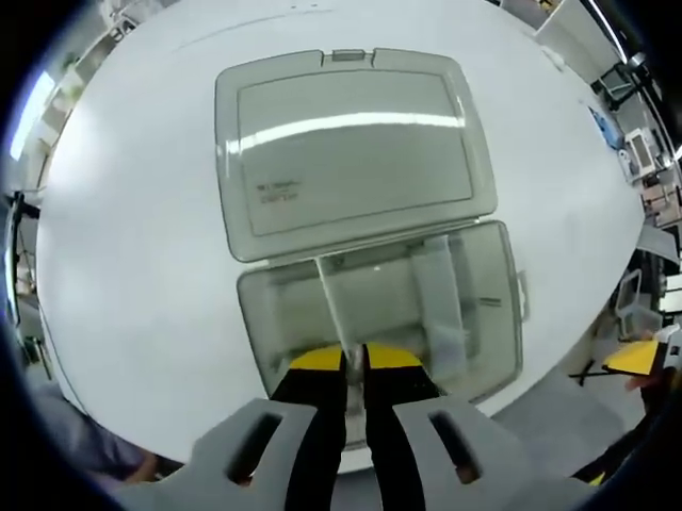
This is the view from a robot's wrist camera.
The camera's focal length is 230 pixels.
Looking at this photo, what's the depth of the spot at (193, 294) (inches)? Maybe 5.6 inches.
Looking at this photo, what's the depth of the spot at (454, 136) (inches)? Maybe 5.0 inches.
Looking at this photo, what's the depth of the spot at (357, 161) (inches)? Maybe 4.7 inches.
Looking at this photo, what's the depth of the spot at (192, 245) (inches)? Maybe 5.8 inches.
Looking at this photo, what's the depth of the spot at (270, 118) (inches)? Maybe 4.2 inches.
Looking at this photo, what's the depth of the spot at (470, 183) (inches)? Maybe 5.2 inches.
